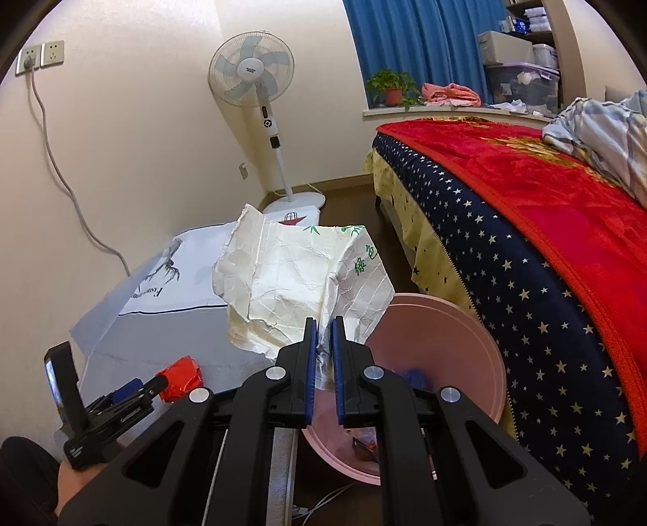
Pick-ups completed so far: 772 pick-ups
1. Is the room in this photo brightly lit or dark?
The room is brightly lit, with pale, well-lit walls.
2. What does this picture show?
A black two-jawed gripper holds a crumpled whitish wrapper over a pink bin, between a grey table and a bed with red and starry navy covers, with a standing fan in the corner.
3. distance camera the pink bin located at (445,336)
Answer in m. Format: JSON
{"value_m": 0.314}
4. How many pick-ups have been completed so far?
772 pick-ups
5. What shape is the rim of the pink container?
The rim of the pink container is round.
